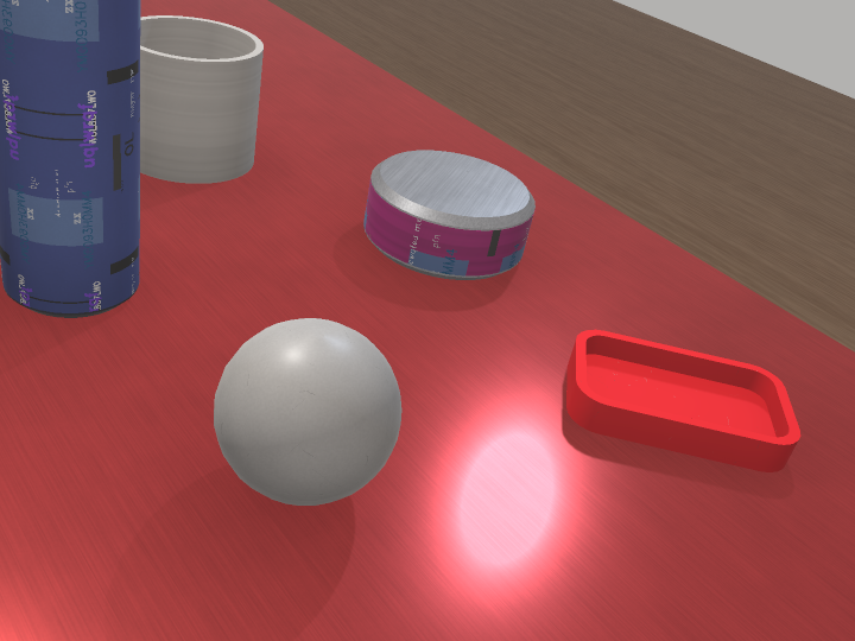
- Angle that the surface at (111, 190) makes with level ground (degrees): 90
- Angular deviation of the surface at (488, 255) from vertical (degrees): 0
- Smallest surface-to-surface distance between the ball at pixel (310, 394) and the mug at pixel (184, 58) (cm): 19.8
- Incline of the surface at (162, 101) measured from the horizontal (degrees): 90
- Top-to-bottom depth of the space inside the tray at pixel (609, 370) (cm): 1.0
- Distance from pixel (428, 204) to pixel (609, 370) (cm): 11.6
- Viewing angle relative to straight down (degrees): 58
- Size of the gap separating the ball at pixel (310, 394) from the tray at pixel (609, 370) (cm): 8.8
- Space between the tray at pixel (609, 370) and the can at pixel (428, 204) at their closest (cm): 6.6
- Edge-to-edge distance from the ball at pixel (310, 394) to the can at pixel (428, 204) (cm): 12.6
